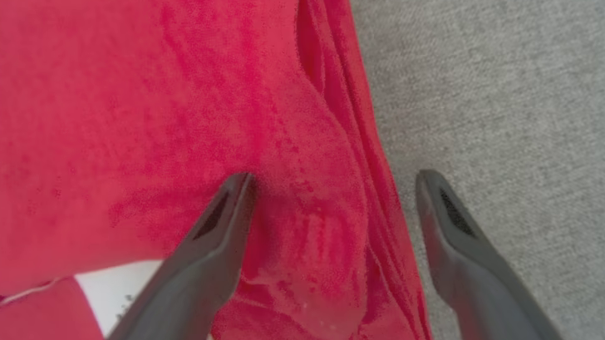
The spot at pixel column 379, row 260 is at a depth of 10 centimeters.
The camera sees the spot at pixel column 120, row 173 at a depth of 11 centimeters.
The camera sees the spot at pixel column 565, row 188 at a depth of 10 centimeters.
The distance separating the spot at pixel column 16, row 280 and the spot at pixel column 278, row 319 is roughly 7 centimeters.
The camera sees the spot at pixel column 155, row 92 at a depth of 11 centimeters.
